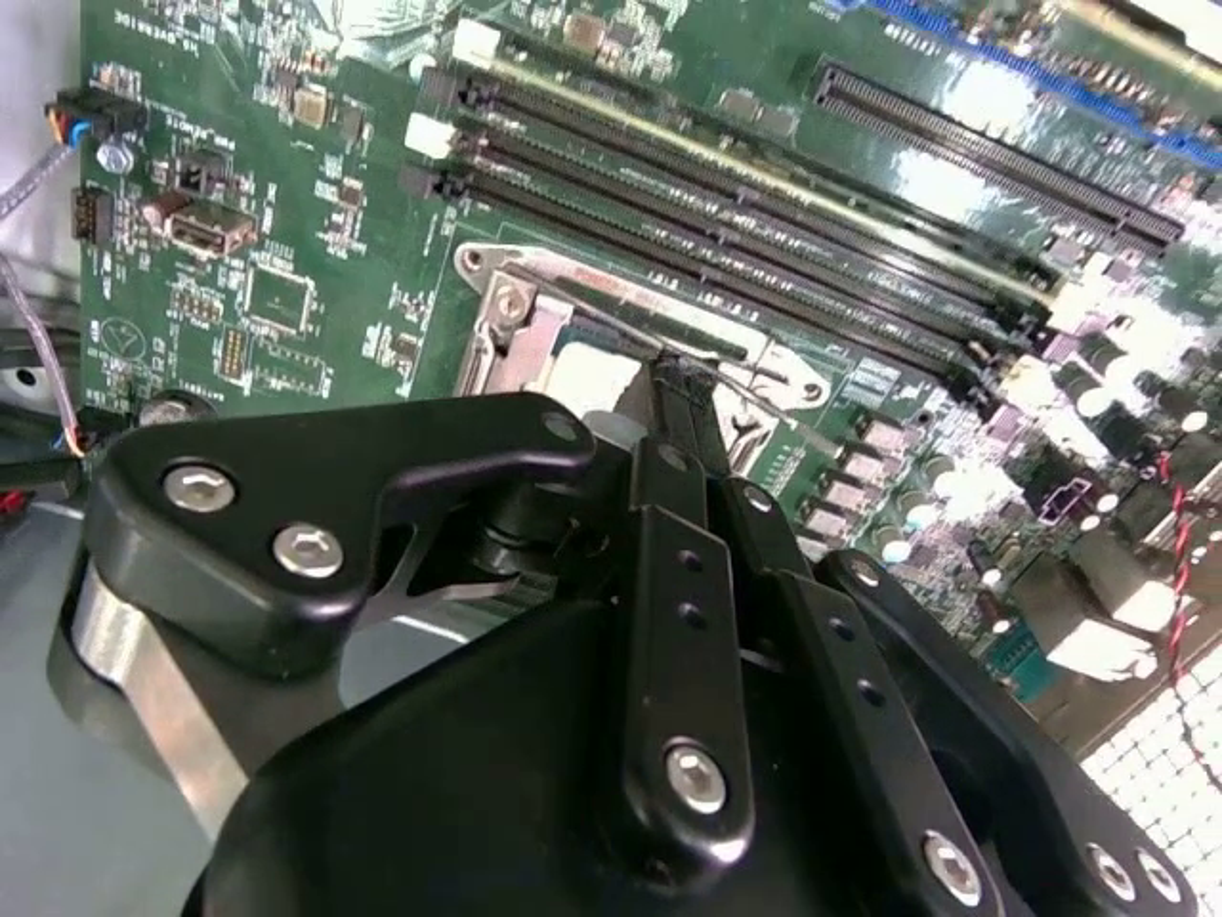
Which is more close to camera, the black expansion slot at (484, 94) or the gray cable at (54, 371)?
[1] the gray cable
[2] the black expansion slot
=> 2
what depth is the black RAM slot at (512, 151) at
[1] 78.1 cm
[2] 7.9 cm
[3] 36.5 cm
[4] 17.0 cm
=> 4
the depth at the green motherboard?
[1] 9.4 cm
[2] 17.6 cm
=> 2
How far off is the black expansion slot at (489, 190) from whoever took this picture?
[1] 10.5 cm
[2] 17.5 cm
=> 2
